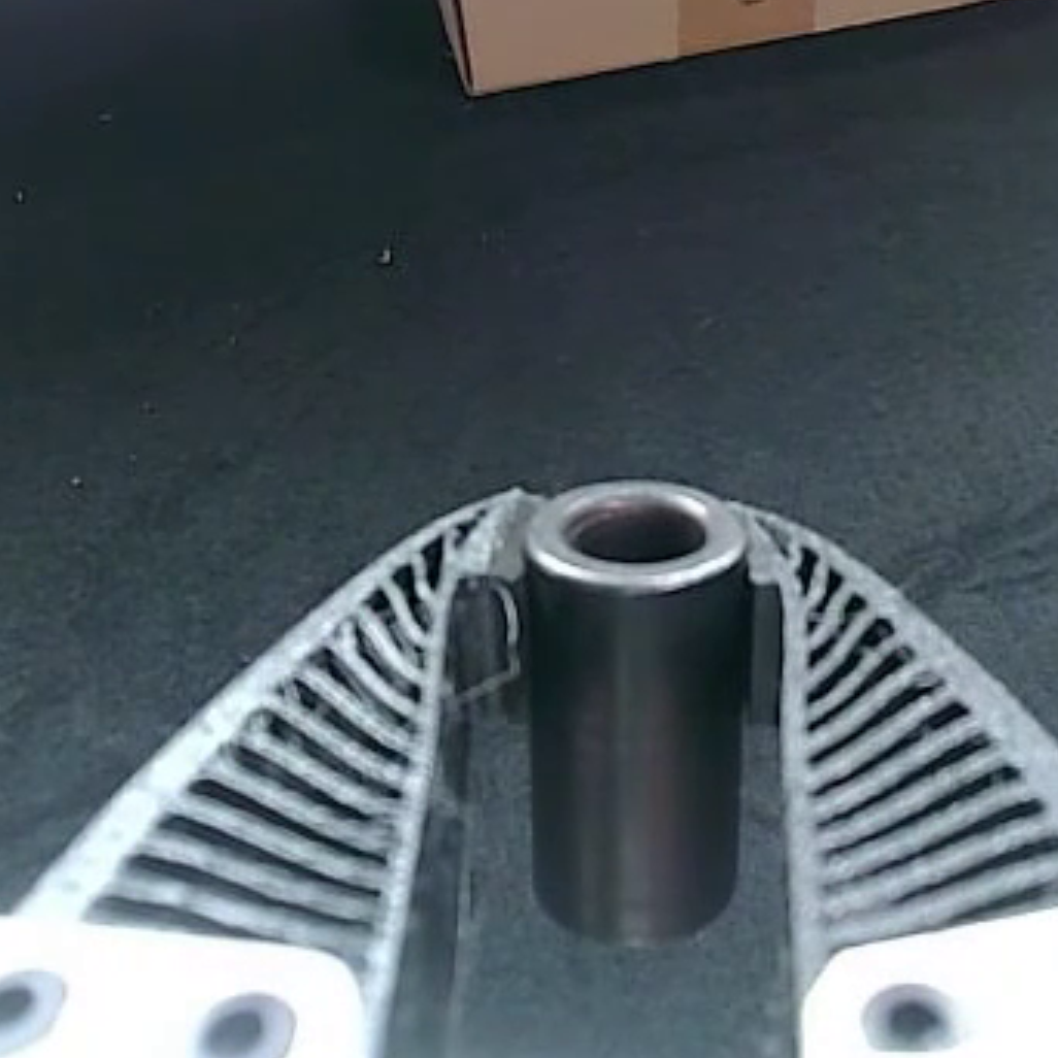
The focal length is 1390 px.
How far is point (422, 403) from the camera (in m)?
0.308
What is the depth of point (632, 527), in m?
0.126
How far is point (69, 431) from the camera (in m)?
0.302
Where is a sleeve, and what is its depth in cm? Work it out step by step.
Pixel: (632, 762)
Opposite edges: (637, 484), (637, 945)
Size in pixels = 945 - 484 = 461 px
Actual size ≈ 4.1 cm
Distance = focal length · actual size / size in pixels = 1390 · 4.1 / 461 = 12.4 cm
